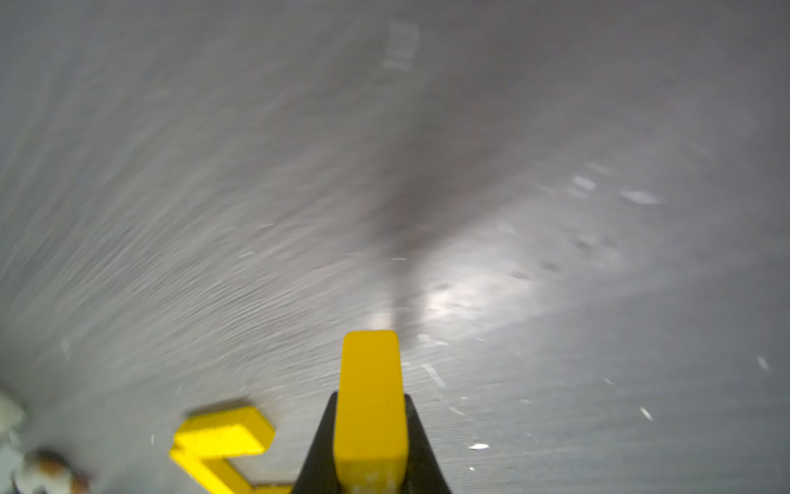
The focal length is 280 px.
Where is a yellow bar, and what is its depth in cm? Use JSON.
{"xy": [371, 438], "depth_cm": 6.6}
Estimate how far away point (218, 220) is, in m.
0.132
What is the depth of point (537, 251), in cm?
10.2
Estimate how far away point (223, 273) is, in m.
0.147
